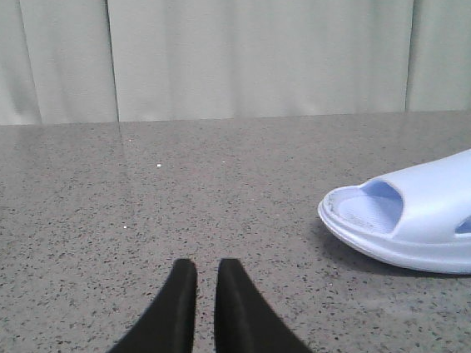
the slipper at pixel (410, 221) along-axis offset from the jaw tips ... 12.8 centimeters
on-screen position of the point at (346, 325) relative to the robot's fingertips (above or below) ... below
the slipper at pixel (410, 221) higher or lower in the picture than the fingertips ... higher
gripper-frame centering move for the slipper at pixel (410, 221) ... 12.7 centimeters right, 4.6 centimeters down
